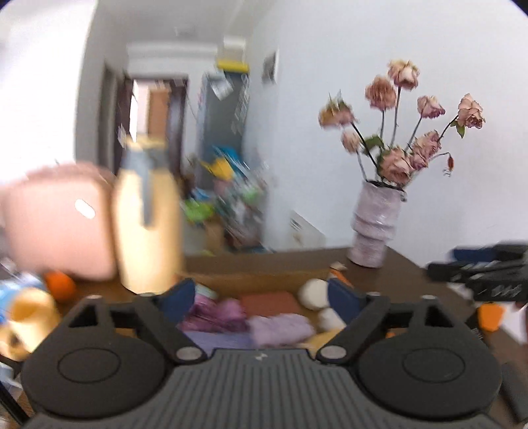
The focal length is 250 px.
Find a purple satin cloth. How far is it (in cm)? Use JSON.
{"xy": [208, 316], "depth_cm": 36.9}
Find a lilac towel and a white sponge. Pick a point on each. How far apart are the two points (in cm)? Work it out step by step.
Lilac towel: at (283, 329), depth ≈ 35.9 cm
White sponge: at (312, 295), depth ≈ 45.4 cm
Gap across the image ≈ 6.9 cm
Depth gap = 45.4 - 35.9 = 9.5 cm
Straight-line distance = √(gap across the image² + depth gap²) = √(6.9² + 9.5²) = 11.7 cm
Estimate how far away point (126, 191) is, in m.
0.39
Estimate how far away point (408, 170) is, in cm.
42.8
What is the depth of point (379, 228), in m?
0.61
